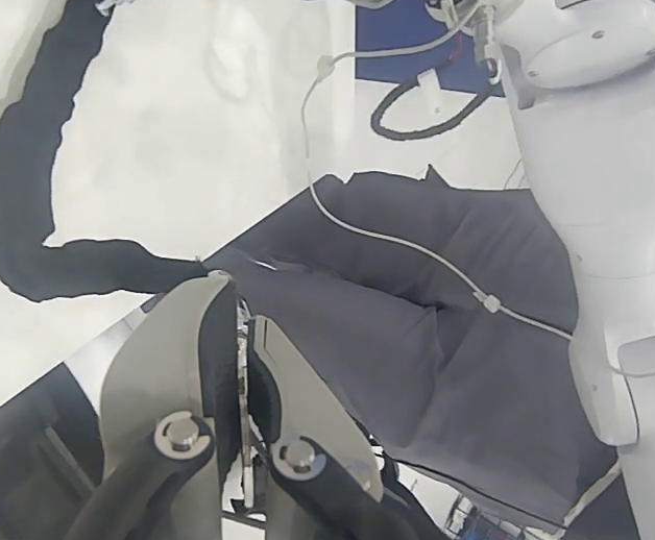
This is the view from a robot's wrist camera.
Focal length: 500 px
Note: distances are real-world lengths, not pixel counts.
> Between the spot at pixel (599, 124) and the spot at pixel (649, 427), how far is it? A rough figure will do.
10 inches
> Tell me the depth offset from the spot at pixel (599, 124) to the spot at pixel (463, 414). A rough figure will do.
11 inches
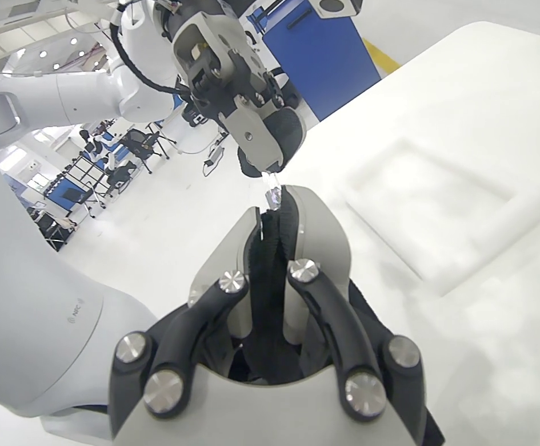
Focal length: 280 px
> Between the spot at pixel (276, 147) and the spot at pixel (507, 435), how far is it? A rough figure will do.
12 inches
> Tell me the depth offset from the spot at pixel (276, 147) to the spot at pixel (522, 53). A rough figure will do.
11 inches
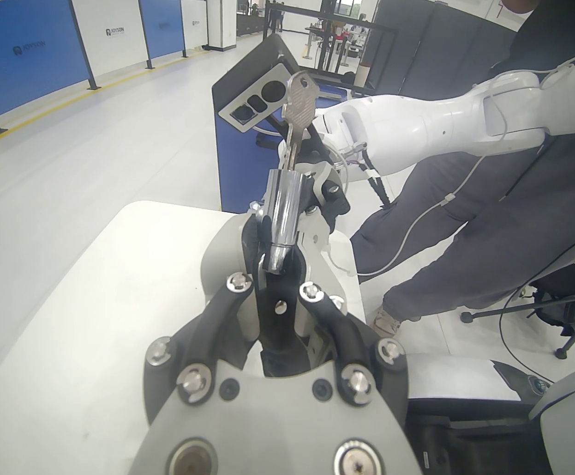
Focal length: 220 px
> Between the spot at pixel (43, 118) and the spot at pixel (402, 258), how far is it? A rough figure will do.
145 inches
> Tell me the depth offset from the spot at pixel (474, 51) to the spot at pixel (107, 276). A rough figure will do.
-108 inches
